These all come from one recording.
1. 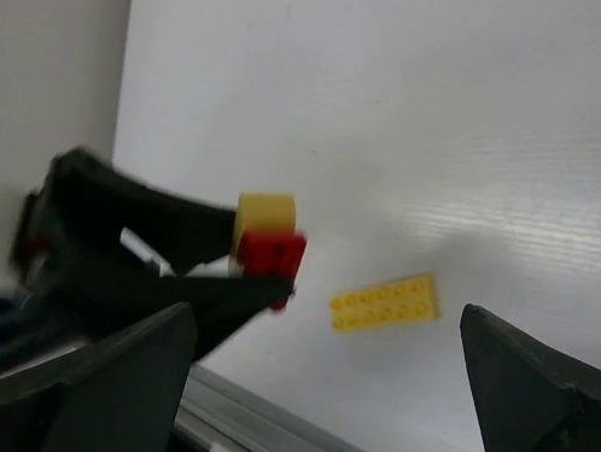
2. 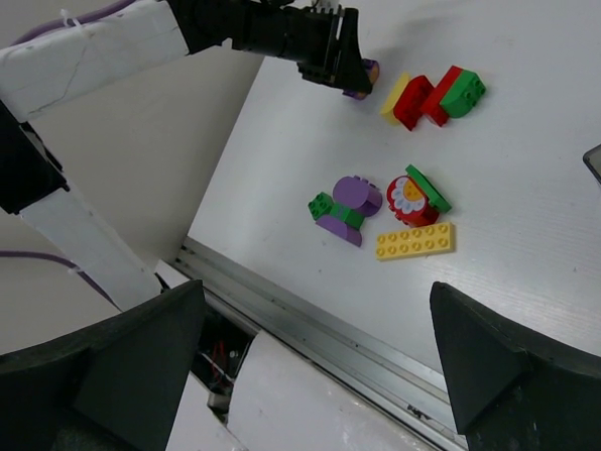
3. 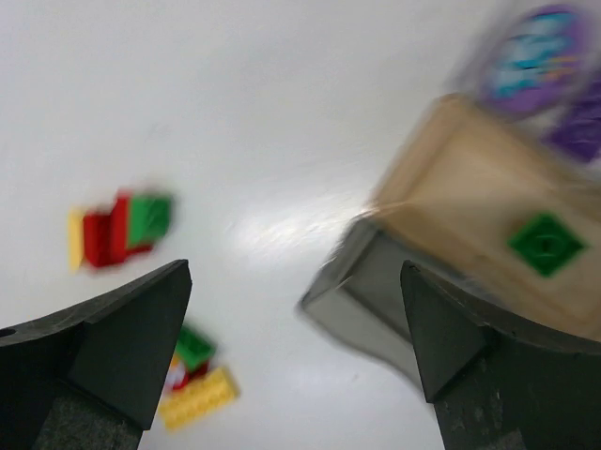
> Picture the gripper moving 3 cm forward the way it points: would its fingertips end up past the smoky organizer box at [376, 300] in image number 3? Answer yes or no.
no
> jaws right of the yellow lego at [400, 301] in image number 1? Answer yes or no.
no
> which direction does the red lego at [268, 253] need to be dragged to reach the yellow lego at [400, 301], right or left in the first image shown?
right
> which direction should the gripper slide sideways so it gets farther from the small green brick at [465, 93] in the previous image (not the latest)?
left
